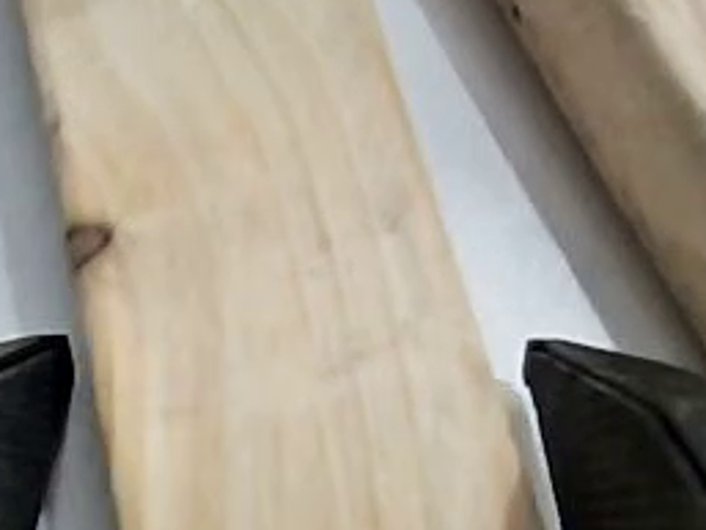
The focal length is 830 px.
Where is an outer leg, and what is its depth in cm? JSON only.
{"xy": [240, 278], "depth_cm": 8.7}
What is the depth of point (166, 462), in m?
0.080
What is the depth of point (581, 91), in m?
0.113
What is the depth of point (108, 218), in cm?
8.8
